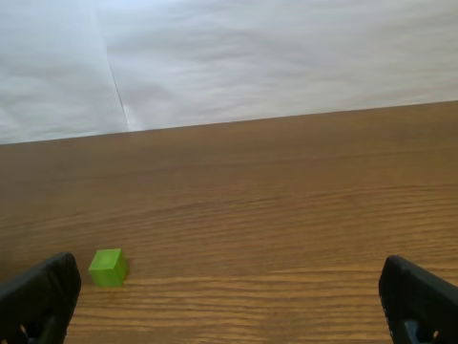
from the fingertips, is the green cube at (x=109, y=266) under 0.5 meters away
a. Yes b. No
a. Yes
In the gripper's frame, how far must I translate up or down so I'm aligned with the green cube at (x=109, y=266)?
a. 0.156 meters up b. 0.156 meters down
b. 0.156 meters down
